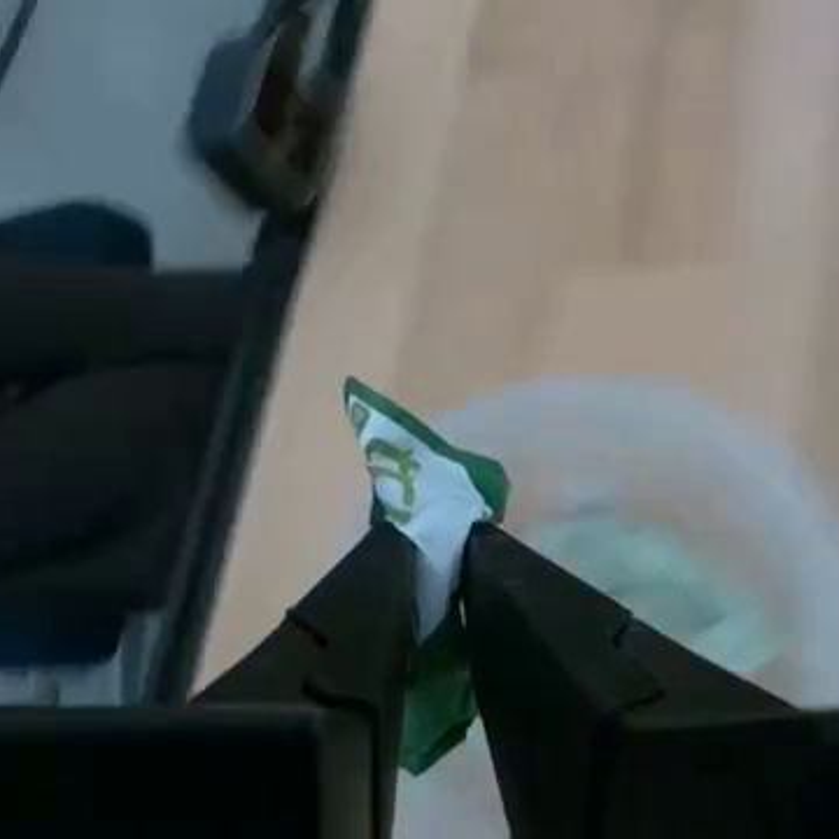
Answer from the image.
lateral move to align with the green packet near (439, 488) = right 1 mm
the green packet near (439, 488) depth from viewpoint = 107 mm
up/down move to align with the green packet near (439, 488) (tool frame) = up 9 mm
